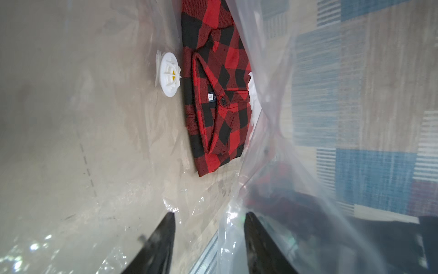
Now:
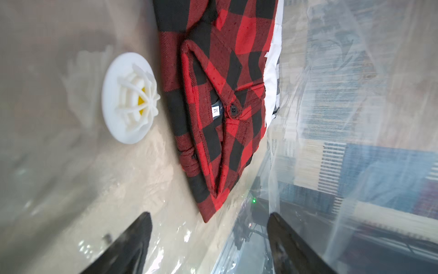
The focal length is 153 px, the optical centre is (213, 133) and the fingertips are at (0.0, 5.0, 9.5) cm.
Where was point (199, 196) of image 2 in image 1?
[196, 153]
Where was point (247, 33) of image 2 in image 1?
[233, 57]
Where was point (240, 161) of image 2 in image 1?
[229, 141]
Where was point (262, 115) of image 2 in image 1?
[248, 115]
